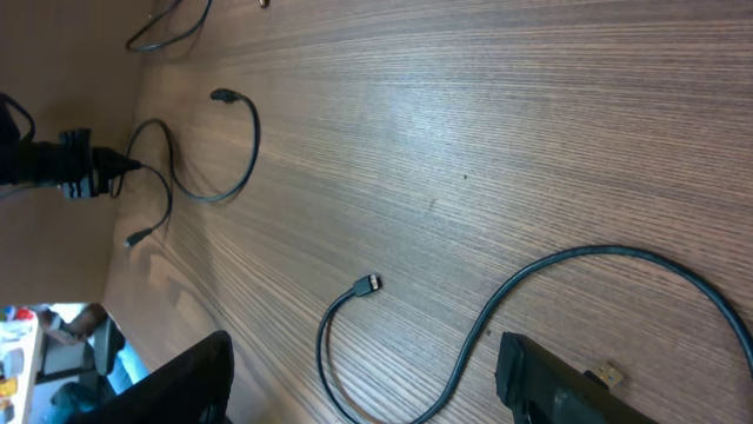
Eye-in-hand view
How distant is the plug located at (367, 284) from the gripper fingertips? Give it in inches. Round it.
10 inches
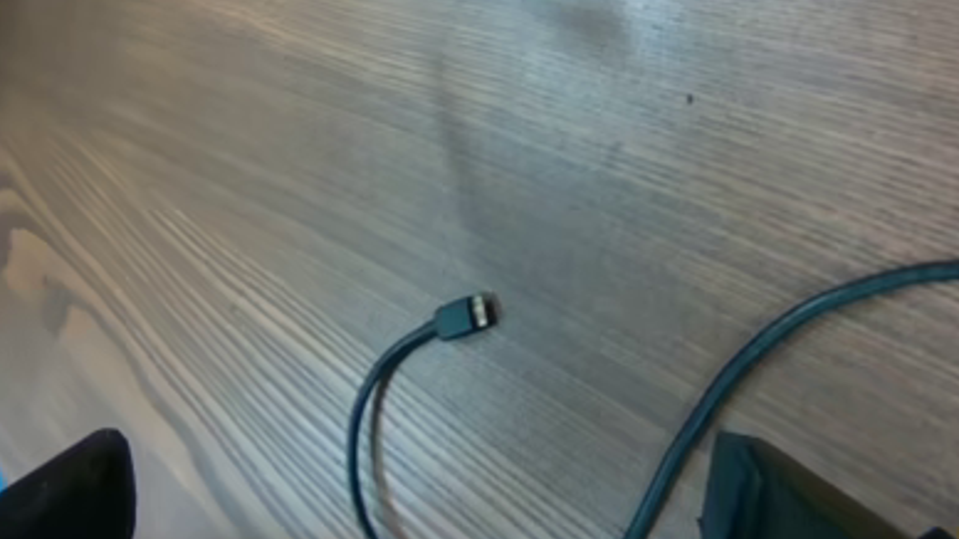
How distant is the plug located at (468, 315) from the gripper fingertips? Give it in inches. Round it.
10 inches
